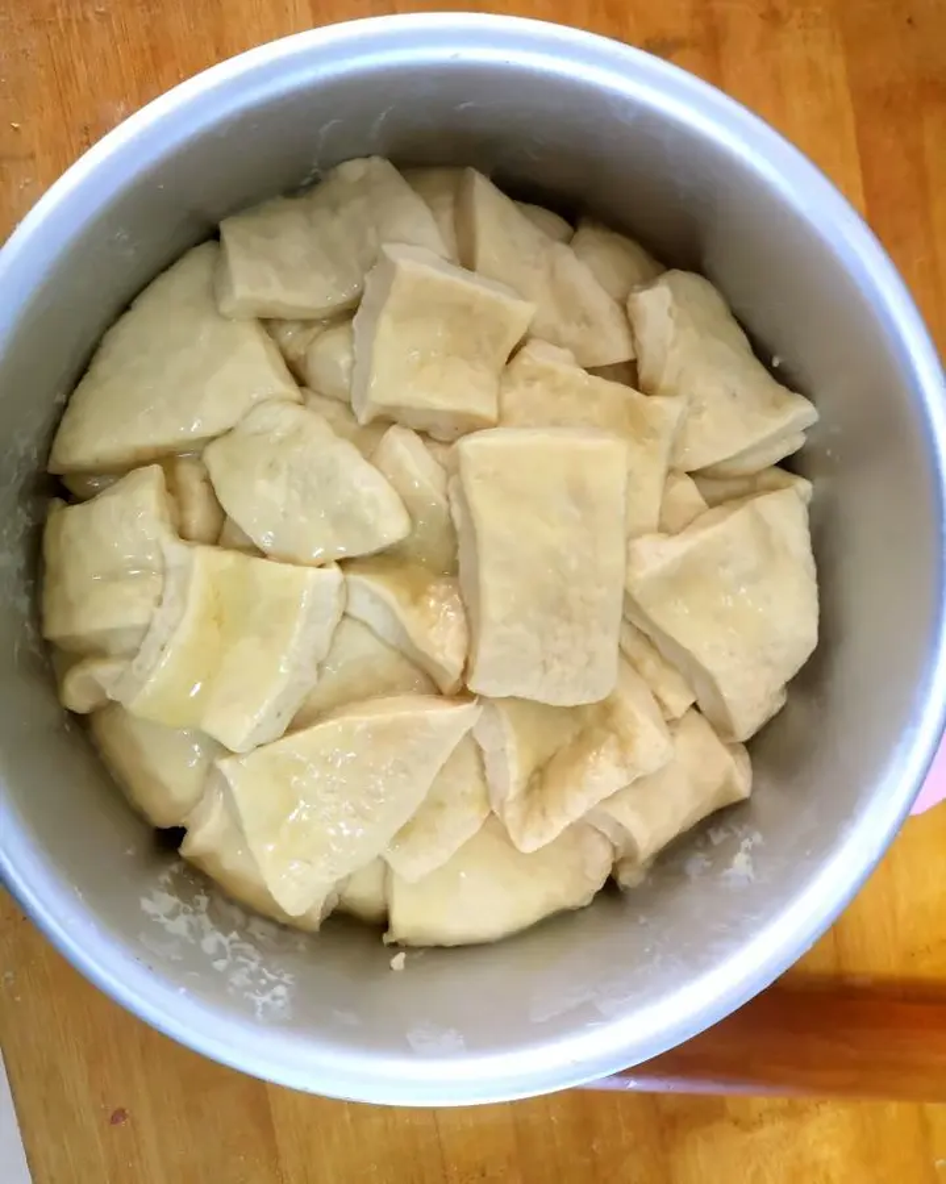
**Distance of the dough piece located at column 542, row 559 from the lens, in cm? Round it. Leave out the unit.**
42

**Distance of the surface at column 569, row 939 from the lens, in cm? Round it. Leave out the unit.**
46

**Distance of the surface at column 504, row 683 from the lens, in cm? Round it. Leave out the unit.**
43

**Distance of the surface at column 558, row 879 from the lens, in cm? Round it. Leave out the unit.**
45

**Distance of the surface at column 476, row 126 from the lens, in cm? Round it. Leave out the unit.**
44

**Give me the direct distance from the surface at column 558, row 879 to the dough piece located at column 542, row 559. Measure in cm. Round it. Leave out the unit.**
9

